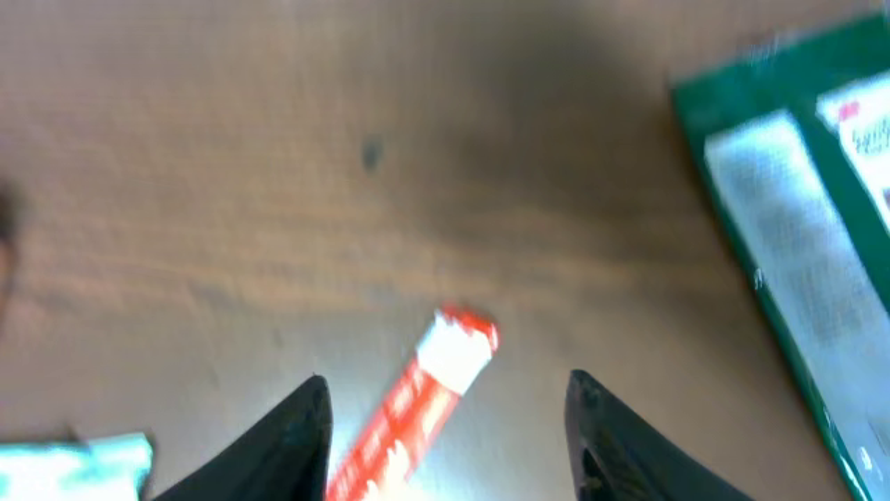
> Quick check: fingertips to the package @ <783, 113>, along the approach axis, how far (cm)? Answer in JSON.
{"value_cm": 19.0}
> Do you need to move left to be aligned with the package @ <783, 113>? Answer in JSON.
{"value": false}
